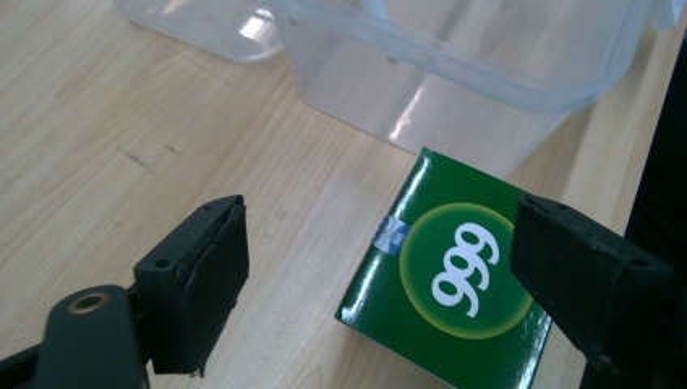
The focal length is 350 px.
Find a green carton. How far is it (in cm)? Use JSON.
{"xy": [438, 302], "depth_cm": 13.8}
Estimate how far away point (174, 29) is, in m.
0.302
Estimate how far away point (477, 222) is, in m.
0.149
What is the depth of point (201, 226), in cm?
7.8
